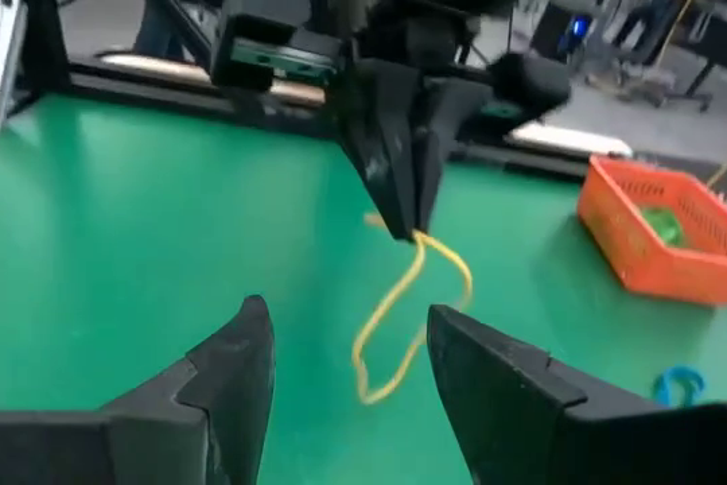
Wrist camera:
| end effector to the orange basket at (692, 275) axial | 8.9 inches |
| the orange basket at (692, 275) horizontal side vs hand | Right |
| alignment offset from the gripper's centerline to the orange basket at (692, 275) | Right: 11.6 inches and down: 3.6 inches |
